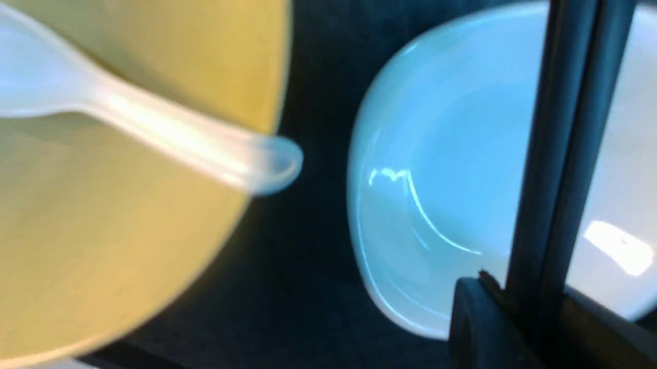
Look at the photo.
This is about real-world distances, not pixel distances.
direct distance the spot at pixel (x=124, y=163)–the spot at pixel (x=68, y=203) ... 3 centimetres
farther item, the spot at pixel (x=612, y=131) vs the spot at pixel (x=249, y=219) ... the spot at pixel (x=249, y=219)
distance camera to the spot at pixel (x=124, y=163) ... 16 centimetres
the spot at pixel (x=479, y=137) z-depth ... 19 centimetres
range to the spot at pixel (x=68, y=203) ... 17 centimetres
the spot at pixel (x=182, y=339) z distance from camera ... 24 centimetres
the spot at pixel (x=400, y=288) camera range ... 19 centimetres
